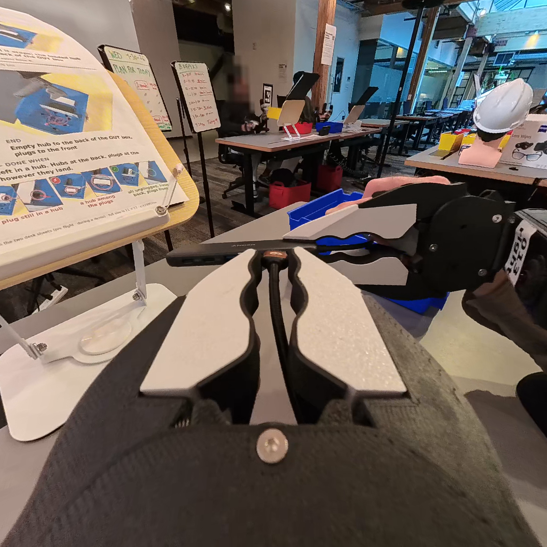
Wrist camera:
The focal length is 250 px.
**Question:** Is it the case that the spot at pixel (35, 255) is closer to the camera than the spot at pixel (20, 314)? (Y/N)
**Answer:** Y

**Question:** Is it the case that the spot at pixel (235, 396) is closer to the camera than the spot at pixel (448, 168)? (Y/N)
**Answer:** Y

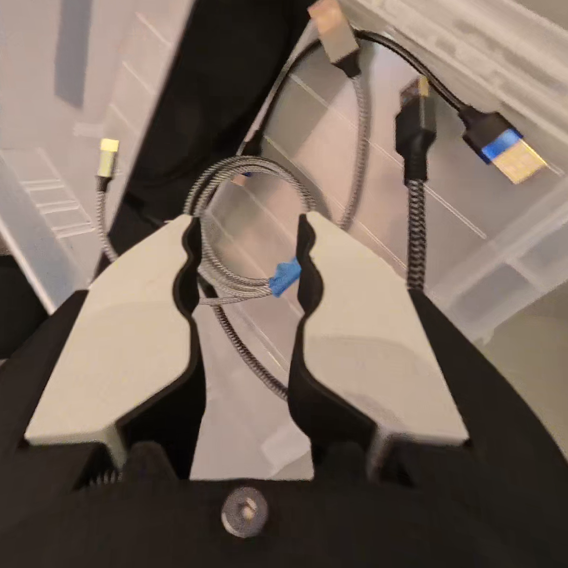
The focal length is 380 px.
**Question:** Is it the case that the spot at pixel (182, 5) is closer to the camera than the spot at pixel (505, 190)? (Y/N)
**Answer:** N

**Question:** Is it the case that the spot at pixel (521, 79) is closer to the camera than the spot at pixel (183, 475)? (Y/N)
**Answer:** Y

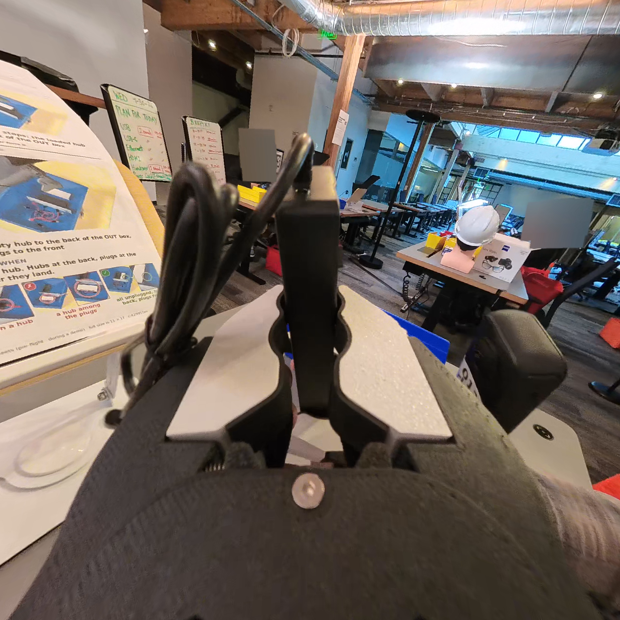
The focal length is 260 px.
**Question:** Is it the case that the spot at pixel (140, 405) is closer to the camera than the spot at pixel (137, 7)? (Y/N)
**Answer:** Y

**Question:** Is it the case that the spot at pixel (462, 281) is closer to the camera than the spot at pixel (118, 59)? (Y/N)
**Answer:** Y

